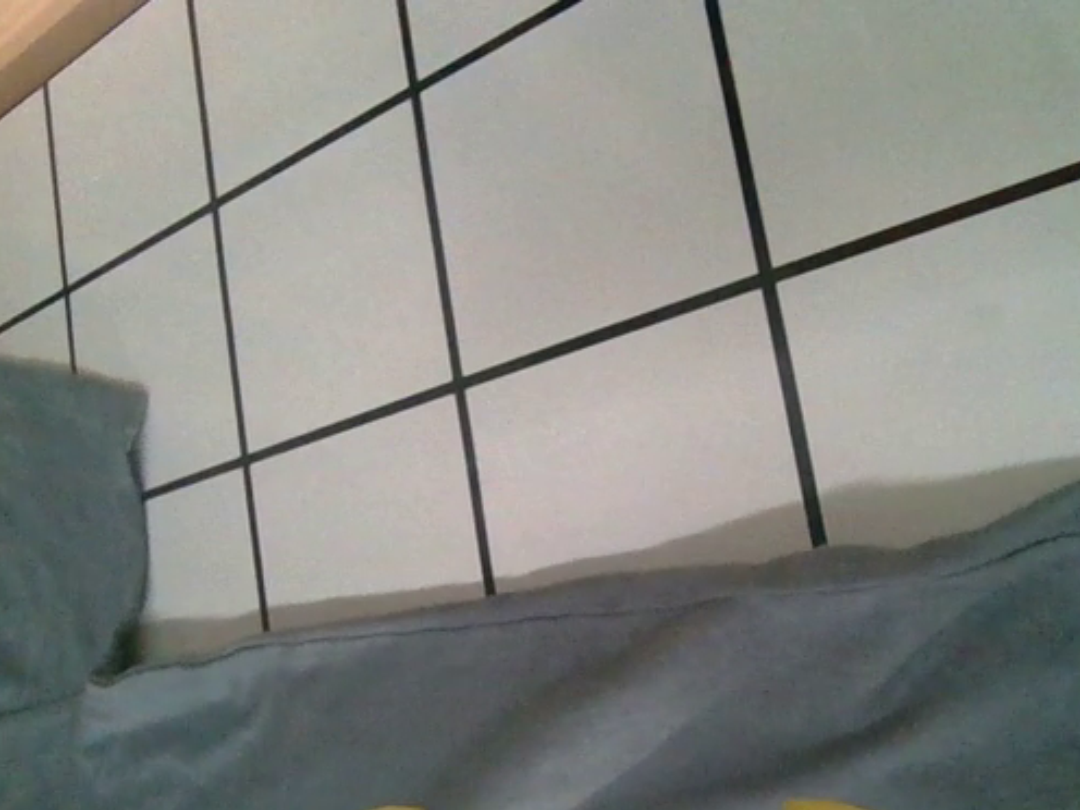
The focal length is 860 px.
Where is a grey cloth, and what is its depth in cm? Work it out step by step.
Pixel: (16, 556)
Opposite edges: (17, 362), (17, 708)
Span in pixels = 708 − 362 = 346 px
Physical span ≈ 15.7 cm
Distance = focal length × physical span / span in pixels = 860 × 15.7 / 346 = 39.0 cm
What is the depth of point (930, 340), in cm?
19.9
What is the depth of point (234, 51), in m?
0.320
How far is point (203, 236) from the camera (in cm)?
32.6
